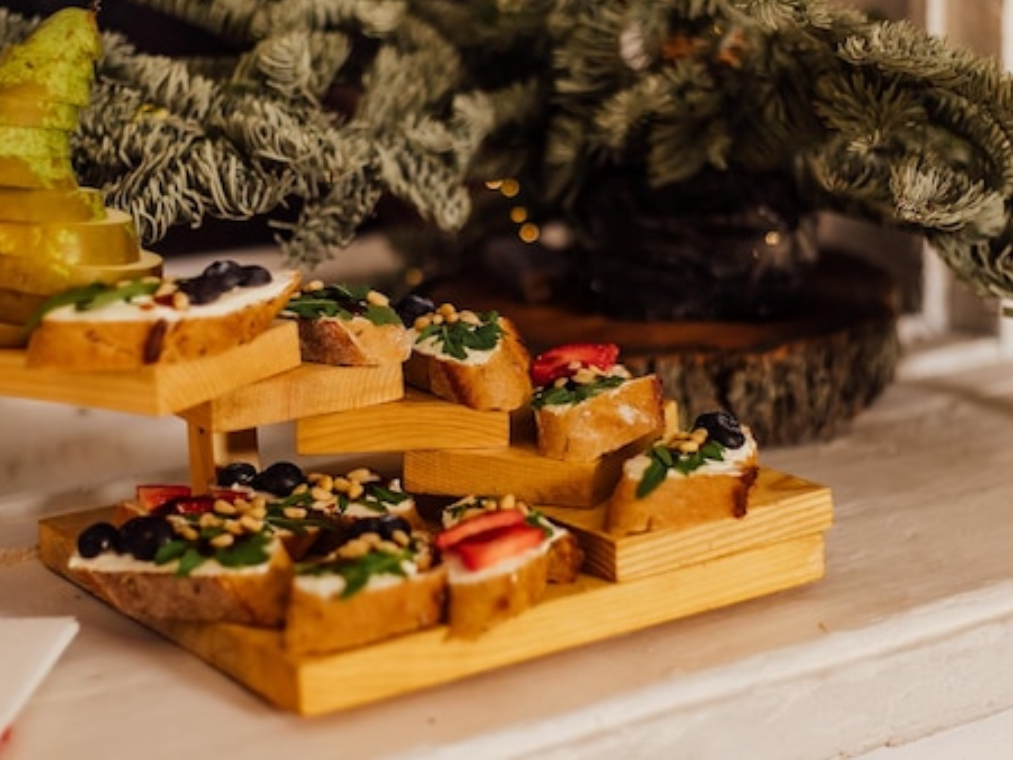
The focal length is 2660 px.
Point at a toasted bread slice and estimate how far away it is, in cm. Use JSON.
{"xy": [156, 327], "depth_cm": 95.1}
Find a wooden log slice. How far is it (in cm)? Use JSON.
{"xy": [740, 356], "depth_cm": 117.3}
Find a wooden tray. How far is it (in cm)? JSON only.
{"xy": [540, 628], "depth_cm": 96.1}
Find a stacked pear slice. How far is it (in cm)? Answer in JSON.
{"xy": [28, 185], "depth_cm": 98.1}
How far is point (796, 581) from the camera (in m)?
1.03
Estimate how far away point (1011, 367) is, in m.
1.36
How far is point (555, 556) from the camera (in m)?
0.98
